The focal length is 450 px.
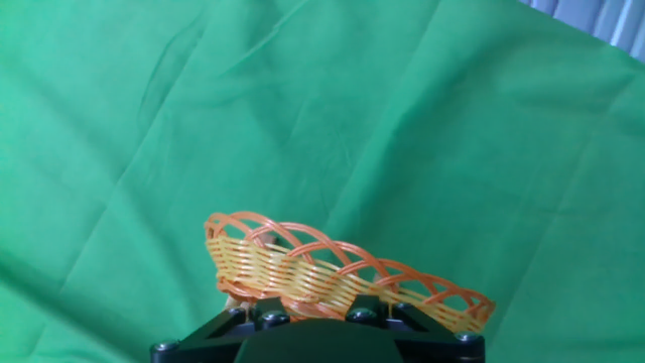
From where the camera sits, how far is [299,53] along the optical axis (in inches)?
16.66

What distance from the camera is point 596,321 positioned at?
0.42 meters

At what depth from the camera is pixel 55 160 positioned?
1.371ft

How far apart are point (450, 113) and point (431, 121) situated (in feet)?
0.06

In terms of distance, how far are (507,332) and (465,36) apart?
276 millimetres

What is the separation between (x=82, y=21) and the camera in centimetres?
42.0

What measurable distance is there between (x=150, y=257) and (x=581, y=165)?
1.333ft

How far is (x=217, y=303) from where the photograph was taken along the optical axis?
41.8 cm

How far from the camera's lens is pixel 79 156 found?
418 mm

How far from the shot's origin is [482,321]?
31.6cm

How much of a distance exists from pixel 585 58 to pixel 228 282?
37.6 cm

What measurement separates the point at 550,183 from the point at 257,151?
0.27 m

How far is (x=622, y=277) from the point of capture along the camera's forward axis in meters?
0.43

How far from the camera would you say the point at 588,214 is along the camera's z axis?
1.396ft

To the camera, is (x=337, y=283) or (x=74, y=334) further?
(x=74, y=334)

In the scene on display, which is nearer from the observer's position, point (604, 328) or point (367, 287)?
point (367, 287)

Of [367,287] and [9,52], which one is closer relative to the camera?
[367,287]

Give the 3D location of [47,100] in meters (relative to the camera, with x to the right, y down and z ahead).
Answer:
(-0.254, -0.070, 0.419)

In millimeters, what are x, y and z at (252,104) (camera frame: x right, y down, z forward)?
(-68, -68, 422)

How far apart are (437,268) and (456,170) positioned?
92mm

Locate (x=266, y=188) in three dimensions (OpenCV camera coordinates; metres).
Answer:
(-0.055, 0.010, 0.421)
